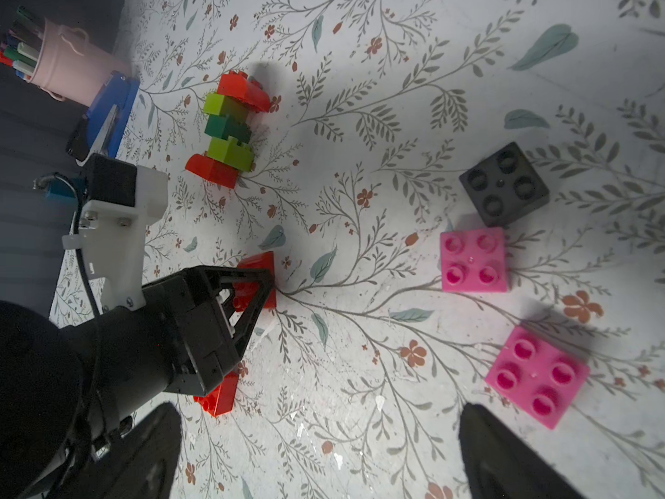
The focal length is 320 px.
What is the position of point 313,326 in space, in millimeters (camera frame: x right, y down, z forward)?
(-16, 57, 252)

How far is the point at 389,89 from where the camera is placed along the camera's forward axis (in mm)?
237

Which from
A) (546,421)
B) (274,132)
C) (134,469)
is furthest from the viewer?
(274,132)

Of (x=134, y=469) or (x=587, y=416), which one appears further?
(x=587, y=416)

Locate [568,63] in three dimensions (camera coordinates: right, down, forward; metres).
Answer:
(0.129, -0.095, 0.175)

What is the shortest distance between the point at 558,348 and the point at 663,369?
3.7cm

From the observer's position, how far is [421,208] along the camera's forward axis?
0.213 metres

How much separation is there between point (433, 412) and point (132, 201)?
22.4cm

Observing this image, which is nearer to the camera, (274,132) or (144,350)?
(144,350)

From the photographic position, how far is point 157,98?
46.0 centimetres

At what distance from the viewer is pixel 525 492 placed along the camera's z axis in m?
0.069

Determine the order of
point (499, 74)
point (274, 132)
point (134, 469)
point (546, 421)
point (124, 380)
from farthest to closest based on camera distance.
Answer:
point (274, 132) > point (499, 74) > point (124, 380) > point (546, 421) > point (134, 469)

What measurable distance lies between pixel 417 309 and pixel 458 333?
0.090 feet

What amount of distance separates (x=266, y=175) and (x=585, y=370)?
0.871 feet

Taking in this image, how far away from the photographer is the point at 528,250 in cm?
17.7

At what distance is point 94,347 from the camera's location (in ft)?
0.528

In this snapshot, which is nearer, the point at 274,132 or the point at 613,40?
the point at 613,40

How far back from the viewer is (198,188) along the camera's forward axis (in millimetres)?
369

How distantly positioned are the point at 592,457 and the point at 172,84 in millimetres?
544

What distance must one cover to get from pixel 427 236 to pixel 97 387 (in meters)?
0.202

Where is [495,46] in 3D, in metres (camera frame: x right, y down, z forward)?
(0.101, -0.118, 0.197)

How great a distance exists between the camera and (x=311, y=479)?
23.7cm

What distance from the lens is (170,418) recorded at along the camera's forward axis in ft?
0.298
